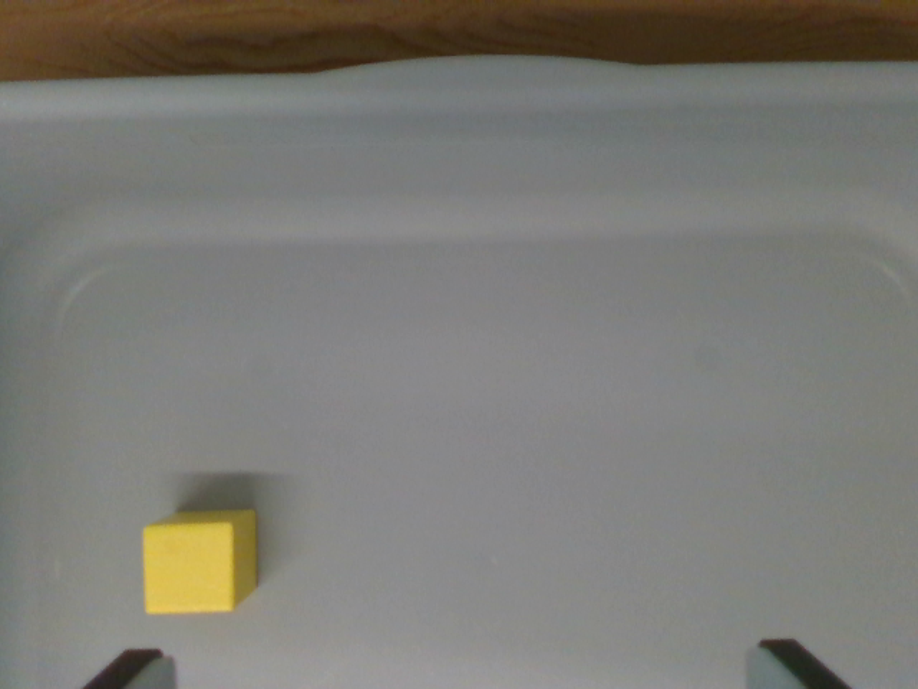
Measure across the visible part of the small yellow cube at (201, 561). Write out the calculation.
Actual size: about 5.6 cm
Edge pixels: (143, 563), (255, 560)
Size in pixels = sqrt((255 - 143)^2 + (563 - 560)^2) = 112 px
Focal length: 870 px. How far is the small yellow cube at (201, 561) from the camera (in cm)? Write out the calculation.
Depth = focal length * actual size / size in pixels = 870 * 5.6 / 112 = 43.5 cm
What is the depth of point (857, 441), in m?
0.476
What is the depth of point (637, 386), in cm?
47.8
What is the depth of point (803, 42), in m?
0.487
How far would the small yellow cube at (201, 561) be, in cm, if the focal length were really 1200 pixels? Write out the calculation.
Depth = focal length * actual size / size in pixels = 1200 * 5.6 / 112 = 60.0 cm
